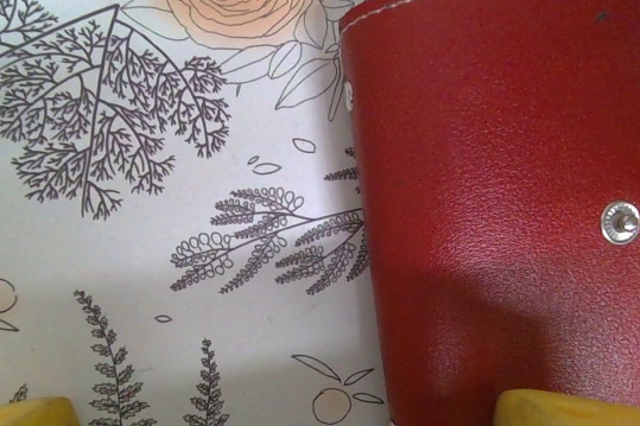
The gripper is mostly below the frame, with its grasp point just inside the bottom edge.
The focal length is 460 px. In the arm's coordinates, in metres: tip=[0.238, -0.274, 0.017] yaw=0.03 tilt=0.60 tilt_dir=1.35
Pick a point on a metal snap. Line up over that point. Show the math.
Metal snap: pixel (620, 221)
Spot straight below the gripper: (294, 402)
Offset right in the picture ≈ 0.063 m
Offset up in the picture ≈ 0.036 m
Picture right, in the arm's axes = (cos(yaw), sin(yaw)) = (cos(0.03), sin(0.03)) = (1.000, 0.030)
Picture up, in the arm's axes = (-sin(yaw), cos(yaw)) = (-0.030, 1.000)
Move = offset right × picture right + offset up × picture up = 0.063 × (1.000, 0.030) + 0.036 × (-0.030, 1.000) = (0.062, 0.038) m
Target = tip + move = (0.238, -0.274) + (0.062, 0.038) = (0.300, -0.236) m
Distance to move = √(0.062² + 0.038²) = 0.073 m
Lined up to begin with (within 0.02 m)? 0.073 ≥ 0.02, so no
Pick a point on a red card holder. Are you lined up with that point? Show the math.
Red card holder: pixel (506, 89)
Spot straight below the gripper: (294, 402)
Offset right in the picture ≈ 0.038 m
Offset up in the picture ≈ 0.061 m
Picture right, in the arm's axes = (cos(yaw), sin(yaw)) = (cos(0.03), sin(0.03)) = (1.000, 0.030)
Picture up, in the arm's axes = (-sin(yaw), cos(yaw)) = (-0.030, 1.000)
Move = offset right × picture right + offset up × picture up = 0.038 × (1.000, 0.030) + 0.061 × (-0.030, 1.000) = (0.036, 0.062) m
Target = tip + move = (0.238, -0.274) + (0.036, 0.062) = (0.274, -0.212) m
Distance to move = √(0.036² + 0.062²) = 0.072 m
Lined up (within 0.02 m)? 0.072 ≥ 0.02, so no
